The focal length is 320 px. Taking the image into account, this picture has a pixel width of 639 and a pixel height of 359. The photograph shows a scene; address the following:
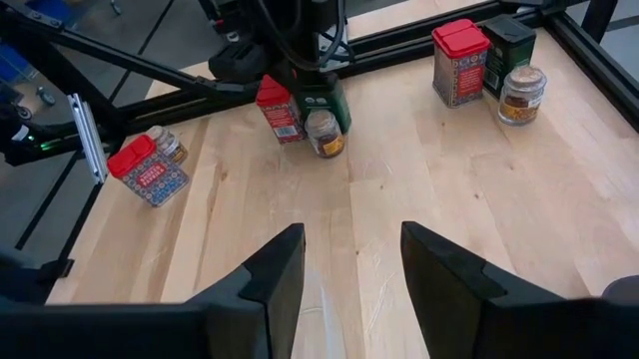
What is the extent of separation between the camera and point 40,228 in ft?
6.379

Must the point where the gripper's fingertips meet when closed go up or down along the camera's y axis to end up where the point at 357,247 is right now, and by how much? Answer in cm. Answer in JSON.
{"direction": "down", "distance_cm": 5.2}

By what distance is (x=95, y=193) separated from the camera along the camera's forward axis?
0.534 m

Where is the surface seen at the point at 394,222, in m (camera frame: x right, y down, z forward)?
(0.079, 0.045, 0.347)

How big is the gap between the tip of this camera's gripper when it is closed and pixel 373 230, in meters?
0.246

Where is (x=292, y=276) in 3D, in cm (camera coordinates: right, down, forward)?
(-0.7, 2.4, 8.0)

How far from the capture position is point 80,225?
0.496 m

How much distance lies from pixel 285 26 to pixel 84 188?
227.4 cm

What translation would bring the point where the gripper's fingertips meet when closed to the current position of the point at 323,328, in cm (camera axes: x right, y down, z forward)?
(-0.8, 12.1, 19.4)

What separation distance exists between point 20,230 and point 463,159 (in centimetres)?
263.9

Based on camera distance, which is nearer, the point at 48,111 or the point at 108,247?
the point at 108,247

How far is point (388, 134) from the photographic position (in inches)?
16.71

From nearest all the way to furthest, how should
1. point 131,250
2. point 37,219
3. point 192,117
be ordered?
point 131,250 < point 192,117 < point 37,219

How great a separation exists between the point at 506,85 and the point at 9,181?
327.4 centimetres

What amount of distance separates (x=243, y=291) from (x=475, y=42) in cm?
39.3

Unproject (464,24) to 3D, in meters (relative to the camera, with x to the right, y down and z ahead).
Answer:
(0.171, -0.187, 0.382)

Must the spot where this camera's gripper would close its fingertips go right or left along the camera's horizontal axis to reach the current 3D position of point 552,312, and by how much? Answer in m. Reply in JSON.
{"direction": "right", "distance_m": 0.022}

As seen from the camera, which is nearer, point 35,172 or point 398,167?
point 398,167

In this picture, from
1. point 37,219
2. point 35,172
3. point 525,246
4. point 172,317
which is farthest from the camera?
point 35,172

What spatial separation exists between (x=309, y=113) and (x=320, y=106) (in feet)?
0.072

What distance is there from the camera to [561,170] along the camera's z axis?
327 mm

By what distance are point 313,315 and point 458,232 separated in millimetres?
165

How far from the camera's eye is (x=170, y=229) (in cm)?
43.6

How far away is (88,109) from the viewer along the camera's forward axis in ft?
1.782

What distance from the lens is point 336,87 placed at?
398mm

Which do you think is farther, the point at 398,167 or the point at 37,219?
the point at 37,219

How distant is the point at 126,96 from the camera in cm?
267.1
